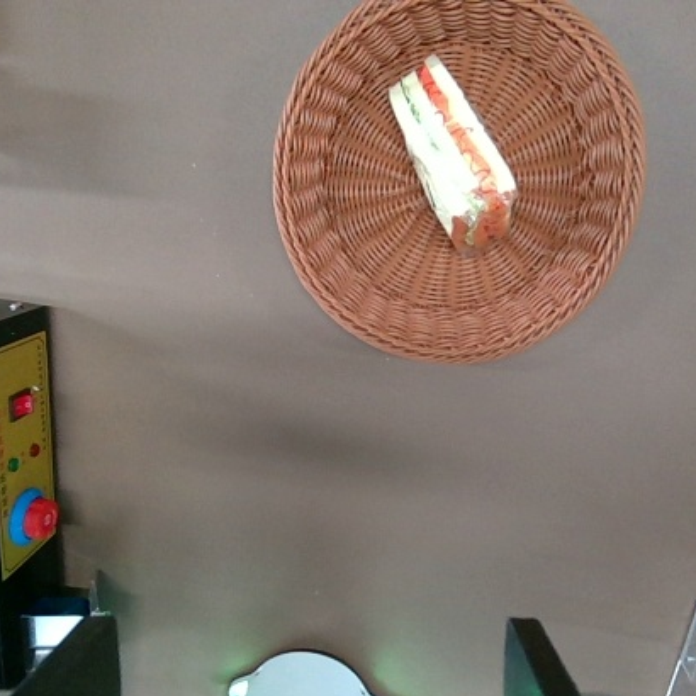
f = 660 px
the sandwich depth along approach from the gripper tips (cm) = 34.8
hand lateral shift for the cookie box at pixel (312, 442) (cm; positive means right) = not found
